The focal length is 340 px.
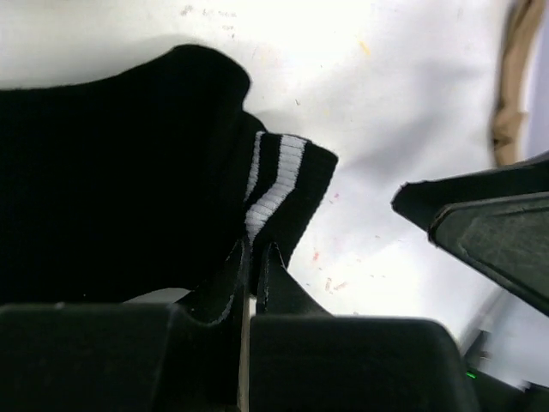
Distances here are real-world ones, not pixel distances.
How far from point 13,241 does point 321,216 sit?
0.156 meters

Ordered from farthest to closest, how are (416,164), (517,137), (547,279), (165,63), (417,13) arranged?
(517,137) > (416,164) > (417,13) > (165,63) > (547,279)

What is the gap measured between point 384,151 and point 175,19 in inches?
6.77

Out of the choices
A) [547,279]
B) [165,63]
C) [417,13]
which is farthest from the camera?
[417,13]

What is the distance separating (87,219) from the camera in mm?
115

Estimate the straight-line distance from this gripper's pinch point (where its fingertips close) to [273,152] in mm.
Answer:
43

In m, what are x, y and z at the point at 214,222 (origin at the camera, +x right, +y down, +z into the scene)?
(-0.025, 0.006, 0.145)

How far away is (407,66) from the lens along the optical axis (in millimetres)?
250

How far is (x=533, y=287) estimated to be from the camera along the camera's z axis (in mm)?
103

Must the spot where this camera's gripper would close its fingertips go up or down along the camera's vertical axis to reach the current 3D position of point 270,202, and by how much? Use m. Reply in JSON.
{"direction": "up", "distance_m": 0.020}

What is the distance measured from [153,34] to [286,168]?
7.4 cm

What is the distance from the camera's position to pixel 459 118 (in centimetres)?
32.8

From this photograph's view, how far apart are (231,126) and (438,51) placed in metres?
0.228

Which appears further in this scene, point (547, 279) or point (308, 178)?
point (308, 178)

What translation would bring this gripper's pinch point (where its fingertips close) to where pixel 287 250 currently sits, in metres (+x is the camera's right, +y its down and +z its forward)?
(0.013, 0.002, 0.011)

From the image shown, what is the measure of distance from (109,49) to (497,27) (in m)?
0.405

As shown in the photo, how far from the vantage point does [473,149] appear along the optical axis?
366 mm

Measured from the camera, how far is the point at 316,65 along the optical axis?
18.8 cm

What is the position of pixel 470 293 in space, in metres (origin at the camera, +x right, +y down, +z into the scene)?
(0.268, 0.115, 0.452)

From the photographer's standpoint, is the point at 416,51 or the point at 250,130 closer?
the point at 250,130

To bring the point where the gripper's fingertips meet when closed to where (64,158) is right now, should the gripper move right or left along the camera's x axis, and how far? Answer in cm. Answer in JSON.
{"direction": "left", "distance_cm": 6.2}

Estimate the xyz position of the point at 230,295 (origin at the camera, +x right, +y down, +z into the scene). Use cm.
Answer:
(-1.1, 2.2, 8.5)

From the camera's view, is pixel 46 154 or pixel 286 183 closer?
pixel 46 154

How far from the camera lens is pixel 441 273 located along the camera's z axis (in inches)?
14.46

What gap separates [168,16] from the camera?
0.130m

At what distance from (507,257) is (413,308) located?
0.837 ft

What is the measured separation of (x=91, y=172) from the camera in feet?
0.373
